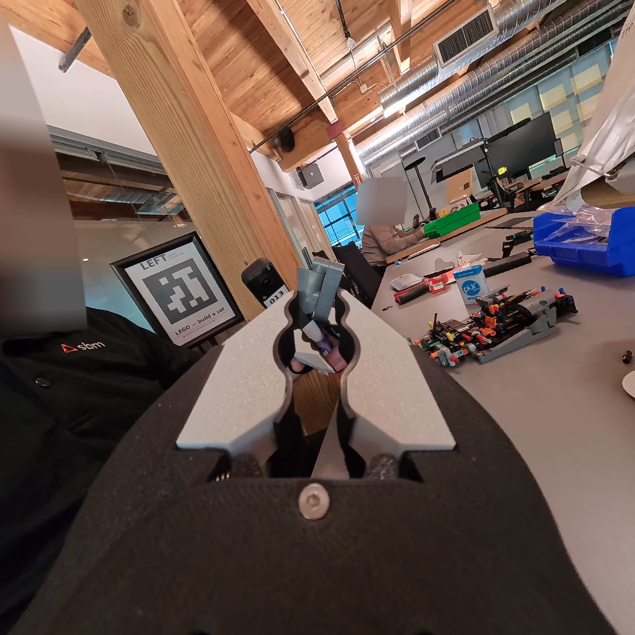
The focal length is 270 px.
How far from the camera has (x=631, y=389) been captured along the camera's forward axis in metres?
0.22

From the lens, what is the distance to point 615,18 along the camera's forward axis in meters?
4.30

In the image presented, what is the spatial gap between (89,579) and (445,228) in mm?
1937

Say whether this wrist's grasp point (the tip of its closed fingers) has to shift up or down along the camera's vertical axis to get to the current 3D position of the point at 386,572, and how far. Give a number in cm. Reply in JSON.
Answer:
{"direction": "down", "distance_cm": 5.4}

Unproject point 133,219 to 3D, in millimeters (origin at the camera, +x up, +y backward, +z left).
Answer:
(955, -2595, 1796)

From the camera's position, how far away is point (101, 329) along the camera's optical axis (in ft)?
1.22

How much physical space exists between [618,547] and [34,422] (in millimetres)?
424

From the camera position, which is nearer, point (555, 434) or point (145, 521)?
point (145, 521)

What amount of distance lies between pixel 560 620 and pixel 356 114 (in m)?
5.75

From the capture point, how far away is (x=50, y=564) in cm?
19.1

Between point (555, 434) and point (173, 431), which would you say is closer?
point (173, 431)

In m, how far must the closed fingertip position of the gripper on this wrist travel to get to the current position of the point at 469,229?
1.83

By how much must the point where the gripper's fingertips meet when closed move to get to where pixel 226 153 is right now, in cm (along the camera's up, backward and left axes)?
(39.1, -50.8, 22.7)

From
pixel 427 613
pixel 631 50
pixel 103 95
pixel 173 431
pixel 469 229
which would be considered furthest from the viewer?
pixel 103 95

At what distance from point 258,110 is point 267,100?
0.21 m

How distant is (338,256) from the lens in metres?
1.08

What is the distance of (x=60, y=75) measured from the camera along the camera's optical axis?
5.958ft

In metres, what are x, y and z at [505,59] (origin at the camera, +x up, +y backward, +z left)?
(4.366, -4.512, -3.178)

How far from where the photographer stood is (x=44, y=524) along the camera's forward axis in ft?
0.65

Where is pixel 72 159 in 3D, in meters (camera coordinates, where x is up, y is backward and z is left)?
(1.116, -1.886, 1.732)

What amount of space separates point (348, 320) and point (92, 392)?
32.4cm

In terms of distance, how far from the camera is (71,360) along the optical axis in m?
0.30

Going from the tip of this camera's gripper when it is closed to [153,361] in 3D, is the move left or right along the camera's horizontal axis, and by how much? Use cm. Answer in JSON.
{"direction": "left", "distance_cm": 25.7}

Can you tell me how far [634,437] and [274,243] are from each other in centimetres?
69.8

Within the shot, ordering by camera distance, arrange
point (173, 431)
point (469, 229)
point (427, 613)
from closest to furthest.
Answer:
point (427, 613) → point (173, 431) → point (469, 229)

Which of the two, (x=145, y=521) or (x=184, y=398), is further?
(x=184, y=398)

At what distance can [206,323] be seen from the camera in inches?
32.88
